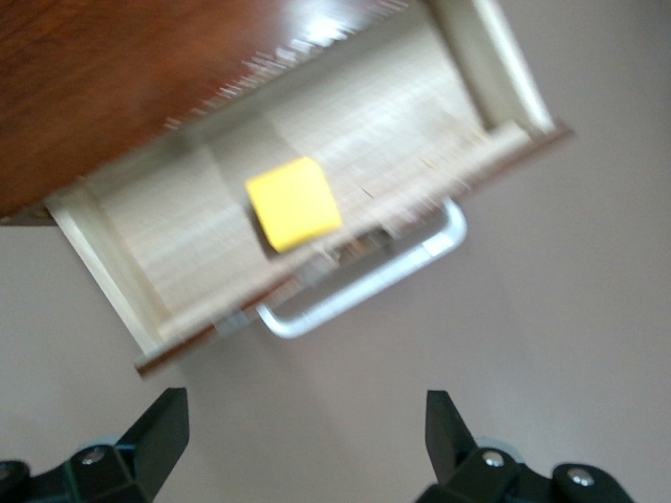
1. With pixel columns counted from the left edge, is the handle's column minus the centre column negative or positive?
positive
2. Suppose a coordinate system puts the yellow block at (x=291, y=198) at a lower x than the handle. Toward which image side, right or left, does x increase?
right
